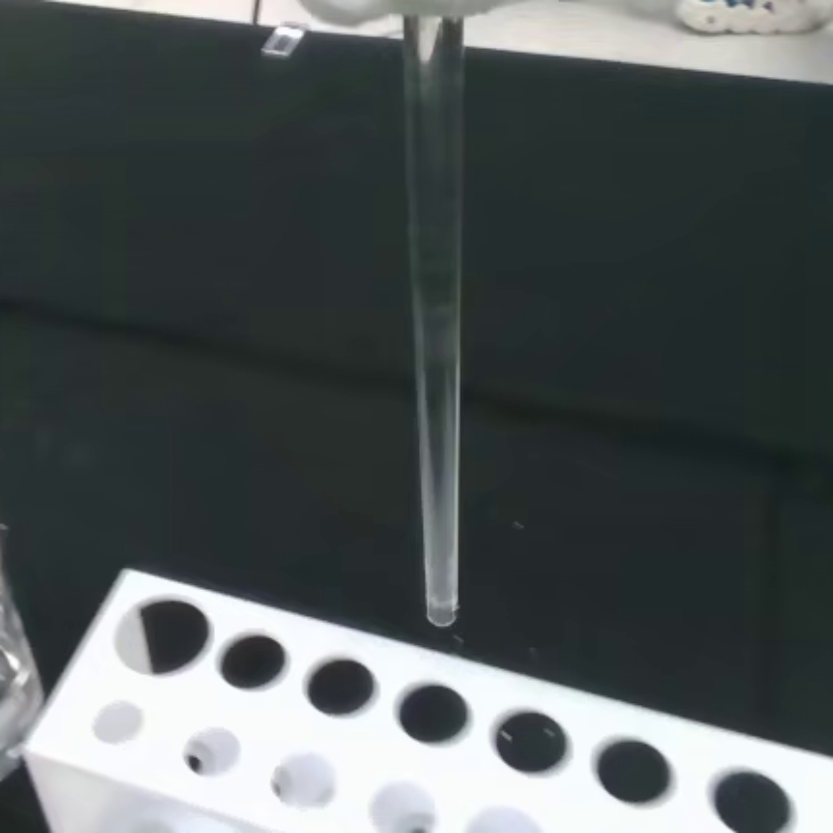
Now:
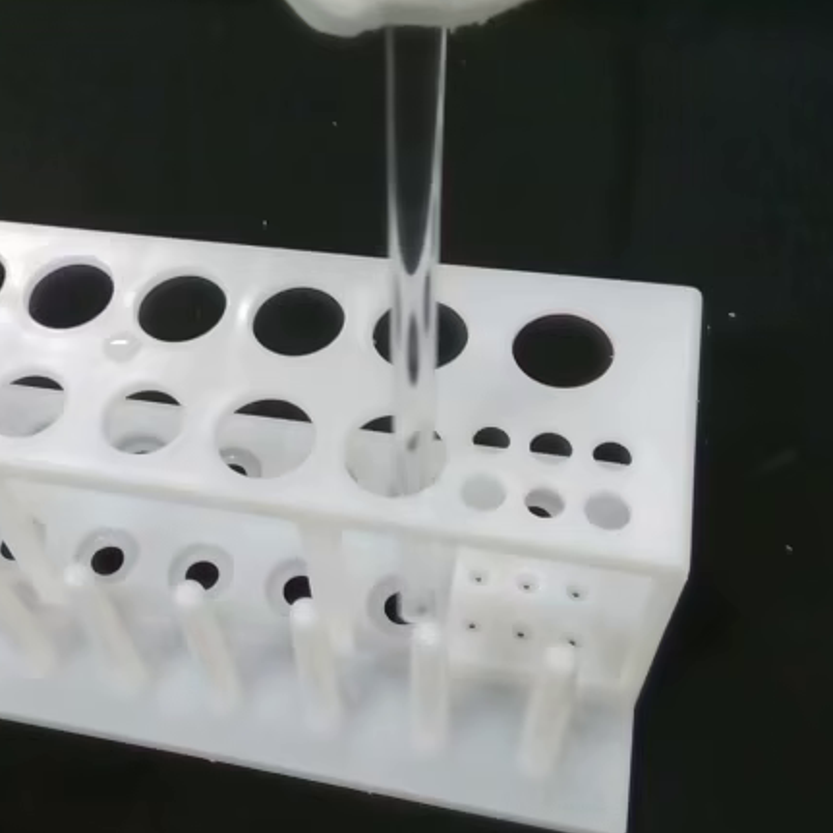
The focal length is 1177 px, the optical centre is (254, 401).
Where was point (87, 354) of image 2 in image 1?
[355, 741]
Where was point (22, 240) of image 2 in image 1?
[301, 631]
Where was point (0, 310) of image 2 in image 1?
[283, 690]
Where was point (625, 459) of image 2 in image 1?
out of view
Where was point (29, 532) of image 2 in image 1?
out of view
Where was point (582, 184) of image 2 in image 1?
[736, 614]
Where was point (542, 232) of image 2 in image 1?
[700, 653]
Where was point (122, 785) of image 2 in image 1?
out of view
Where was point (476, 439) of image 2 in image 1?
out of view
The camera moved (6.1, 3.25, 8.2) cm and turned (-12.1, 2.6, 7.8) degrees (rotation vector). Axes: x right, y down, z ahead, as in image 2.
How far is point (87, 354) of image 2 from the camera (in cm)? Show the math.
Match in image 1: (355, 741)
Lens distortion: small
With the camera's turn undone = (355, 741) rotated by (12.1, -2.6, -7.8) degrees = (326, 471)
Shift in x = 326 - 87 = 239 px
Pixels from centre = 326 - 254 = 72 px
Depth = (focal length × move right - pixels from centre × move ahead) / shift = (1177 × 6.1 - 72 × 8.2) / 239 = (7179.7 - 590.4) / 239 = 6589.3 / 239 = 27.6 cm
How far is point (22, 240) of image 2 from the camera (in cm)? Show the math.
Match in image 1: (301, 631)
Lens distortion: small
With the camera's turn undone = (301, 631) rotated by (12.1, -2.6, -7.8) degrees = (261, 375)
Shift in x = 261 - 22 = 239 px
Pixels from centre = 261 - 254 = 7 px
Depth = (focal length × move right - pixels from centre × move ahead) / shift = (1177 × 6.1 - 7 × 8.2) / 239 = (7179.7 - 57.4) / 239 = 7122.3 / 239 = 29.8 cm
